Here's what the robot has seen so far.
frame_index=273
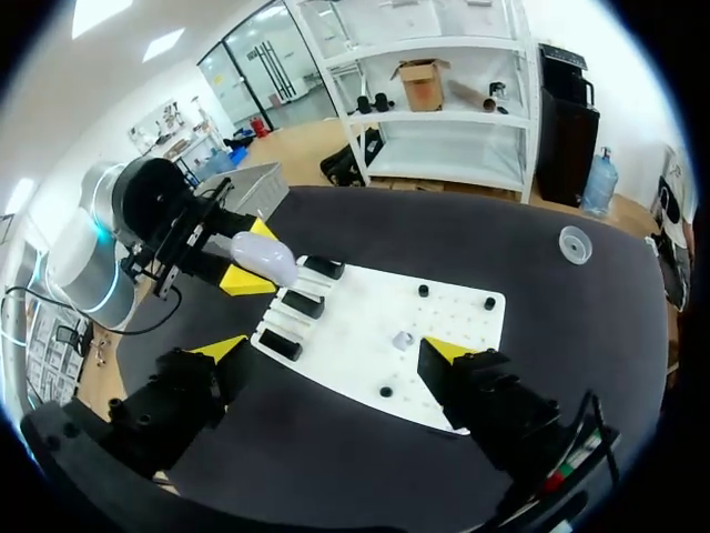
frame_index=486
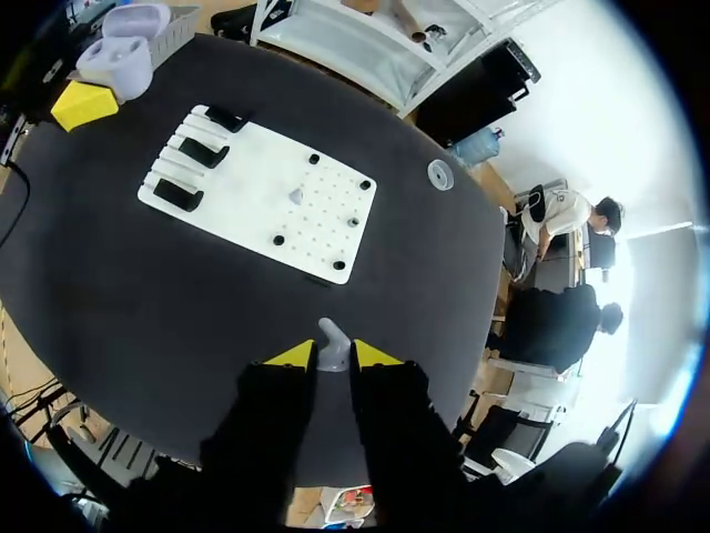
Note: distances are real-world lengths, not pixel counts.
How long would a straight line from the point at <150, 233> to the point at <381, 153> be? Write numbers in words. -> Thirty-five centimetres.
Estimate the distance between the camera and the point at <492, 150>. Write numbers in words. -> One hundred twenty-seven centimetres.
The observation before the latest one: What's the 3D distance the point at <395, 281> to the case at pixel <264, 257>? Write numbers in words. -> Eighteen centimetres.
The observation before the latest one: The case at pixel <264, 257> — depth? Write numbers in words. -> Sixteen centimetres.
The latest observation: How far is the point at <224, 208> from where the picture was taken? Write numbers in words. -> Twenty-five centimetres.
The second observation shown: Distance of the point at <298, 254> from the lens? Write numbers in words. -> Twenty-eight centimetres.
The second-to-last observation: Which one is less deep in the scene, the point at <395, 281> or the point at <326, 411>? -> The point at <326, 411>.
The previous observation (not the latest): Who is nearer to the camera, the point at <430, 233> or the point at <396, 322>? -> The point at <396, 322>.
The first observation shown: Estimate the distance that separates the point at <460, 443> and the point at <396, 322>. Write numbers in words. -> Sixteen centimetres.
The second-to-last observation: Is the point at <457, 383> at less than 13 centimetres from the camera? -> Yes.
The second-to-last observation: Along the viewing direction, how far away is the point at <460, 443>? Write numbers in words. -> Fifteen centimetres.
